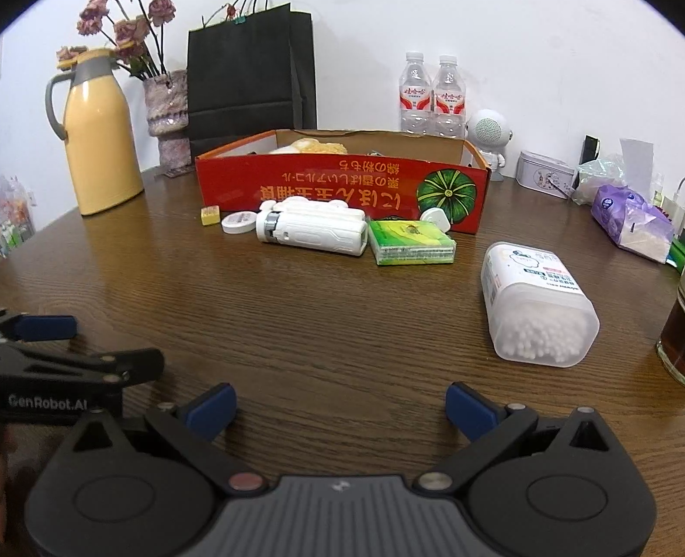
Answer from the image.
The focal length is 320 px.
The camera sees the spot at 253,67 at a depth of 19.3in.
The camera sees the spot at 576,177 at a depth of 18.8in.
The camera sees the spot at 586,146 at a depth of 18.3in.
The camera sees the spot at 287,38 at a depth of 17.6in.
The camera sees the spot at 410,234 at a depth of 10.4in.
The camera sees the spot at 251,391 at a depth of 6.1in.
